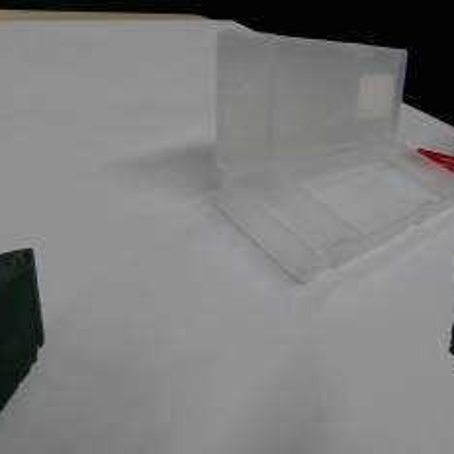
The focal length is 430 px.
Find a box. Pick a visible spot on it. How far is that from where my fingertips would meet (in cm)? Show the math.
Where the fingertips would meet: pixel (245, 263), depth ≈ 11.4 cm
Box: pixel (329, 188), depth ≈ 31.0 cm
Ahead = object depth - fingertip depth = 31.0 - 11.4 = 19.6 cm
Right of the fingertips ≈ 7.8 cm
Down from the fingertips ≈ -4.1 cm
Straight-line distance = √(ahead² + right² + down²) = √(19.6² + 7.8² + (-4.1)²) = 21.5 cm
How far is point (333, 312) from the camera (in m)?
0.208
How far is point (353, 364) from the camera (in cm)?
18.5
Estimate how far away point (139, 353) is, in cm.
16.2
